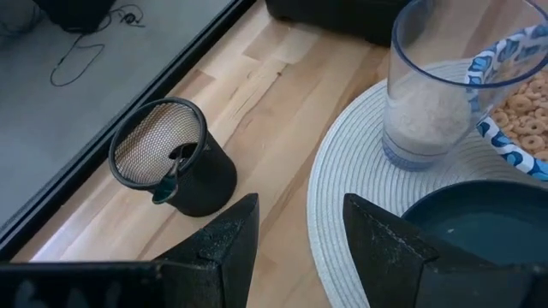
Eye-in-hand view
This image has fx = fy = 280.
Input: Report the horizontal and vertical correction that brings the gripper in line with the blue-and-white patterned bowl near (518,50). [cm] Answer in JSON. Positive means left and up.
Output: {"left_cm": -14.6, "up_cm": 6.0}
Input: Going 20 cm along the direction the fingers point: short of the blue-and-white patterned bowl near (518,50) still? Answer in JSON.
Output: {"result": false}
